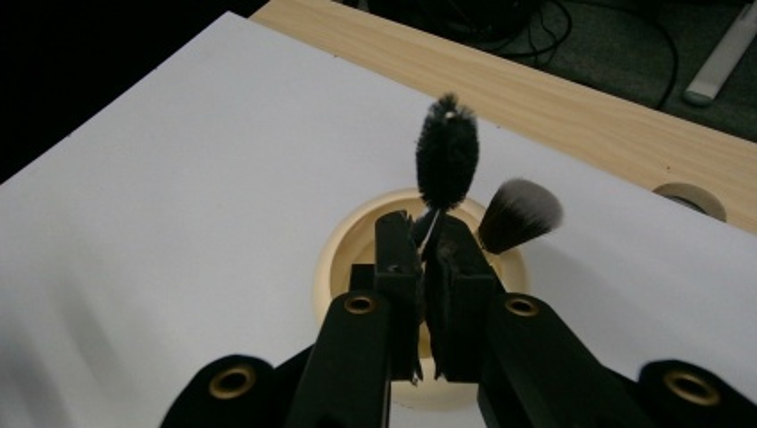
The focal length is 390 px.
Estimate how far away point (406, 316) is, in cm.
7.9
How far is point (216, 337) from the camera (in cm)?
28.2
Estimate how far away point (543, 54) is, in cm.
127.2
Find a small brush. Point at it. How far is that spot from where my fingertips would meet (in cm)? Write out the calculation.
Where the fingertips would meet: pixel (408, 243), depth ≈ 11.2 cm
Small brush: pixel (524, 211), depth ≈ 13.8 cm
Forward = object depth - fingertip depth = 13.8 - 11.2 = 2.6 cm
Right of the fingertips ≈ 4.3 cm
Down from the fingertips ≈ -1.0 cm
Straight-line distance = √(forward² + right² + down²) = √(2.6² + 4.3² + (-1.0)²) = 5.1 cm
